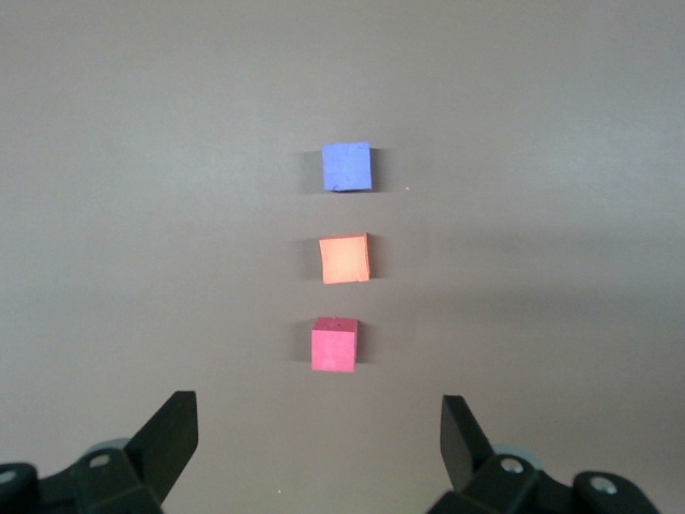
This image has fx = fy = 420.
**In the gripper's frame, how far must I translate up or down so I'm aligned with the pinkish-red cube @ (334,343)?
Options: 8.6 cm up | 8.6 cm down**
8.6 cm down

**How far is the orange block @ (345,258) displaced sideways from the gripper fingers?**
0.9 cm to the right

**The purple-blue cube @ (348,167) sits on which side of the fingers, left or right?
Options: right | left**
right

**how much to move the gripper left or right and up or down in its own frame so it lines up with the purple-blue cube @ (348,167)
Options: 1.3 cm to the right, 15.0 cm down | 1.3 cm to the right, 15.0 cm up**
1.3 cm to the right, 15.0 cm up

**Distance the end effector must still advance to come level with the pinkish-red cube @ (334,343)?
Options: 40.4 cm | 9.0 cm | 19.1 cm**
40.4 cm

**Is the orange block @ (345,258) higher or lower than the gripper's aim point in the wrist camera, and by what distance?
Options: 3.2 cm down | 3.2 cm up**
3.2 cm up

